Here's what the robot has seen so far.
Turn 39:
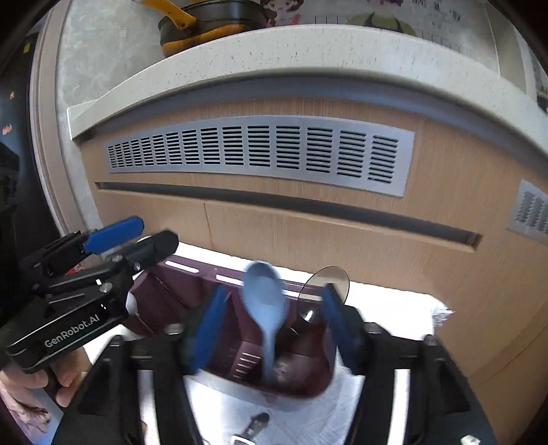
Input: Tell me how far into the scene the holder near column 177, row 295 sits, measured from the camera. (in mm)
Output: Estimated at 207 mm.
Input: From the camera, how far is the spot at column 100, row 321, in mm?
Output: The depth is 67 mm.
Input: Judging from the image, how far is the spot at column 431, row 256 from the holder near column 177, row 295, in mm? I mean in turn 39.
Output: It comes to 335 mm.
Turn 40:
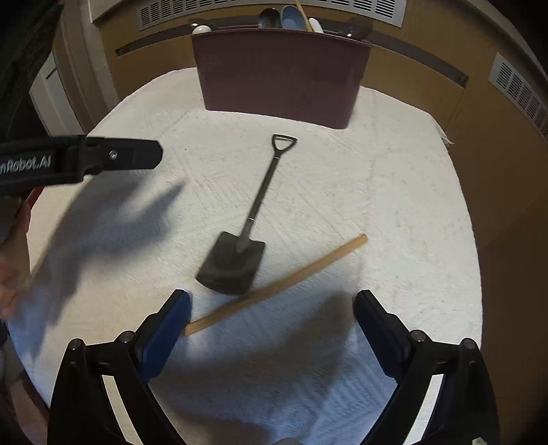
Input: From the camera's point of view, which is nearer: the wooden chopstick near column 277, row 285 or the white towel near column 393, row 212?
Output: the wooden chopstick
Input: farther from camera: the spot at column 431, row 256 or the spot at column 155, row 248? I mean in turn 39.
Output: I think the spot at column 431, row 256.
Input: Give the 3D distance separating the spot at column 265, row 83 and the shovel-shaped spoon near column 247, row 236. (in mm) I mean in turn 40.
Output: Looks like 162 mm.
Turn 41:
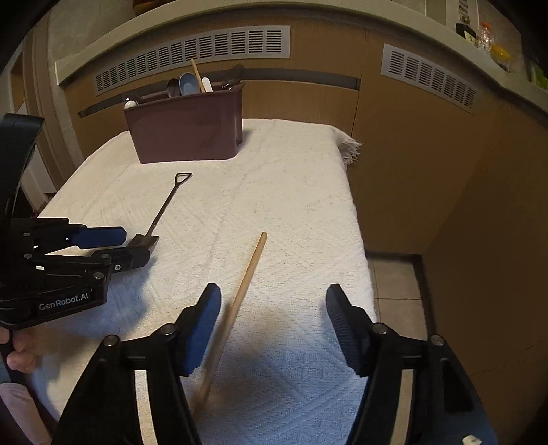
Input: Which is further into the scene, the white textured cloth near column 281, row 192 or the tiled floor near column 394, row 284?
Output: I think the tiled floor.
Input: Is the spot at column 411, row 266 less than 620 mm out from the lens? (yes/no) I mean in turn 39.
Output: yes
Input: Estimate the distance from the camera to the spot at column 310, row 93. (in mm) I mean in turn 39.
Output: 194 mm, roughly.
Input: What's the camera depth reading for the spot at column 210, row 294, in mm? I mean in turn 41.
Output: Estimated at 105 mm.
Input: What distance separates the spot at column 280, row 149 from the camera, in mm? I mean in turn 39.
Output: About 243 mm from the camera.
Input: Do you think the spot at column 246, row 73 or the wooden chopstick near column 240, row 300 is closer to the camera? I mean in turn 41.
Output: Going with the wooden chopstick near column 240, row 300.
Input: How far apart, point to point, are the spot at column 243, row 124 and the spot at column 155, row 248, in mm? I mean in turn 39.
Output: approx 193 mm
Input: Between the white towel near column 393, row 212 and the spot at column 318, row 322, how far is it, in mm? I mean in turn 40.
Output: ~105 mm
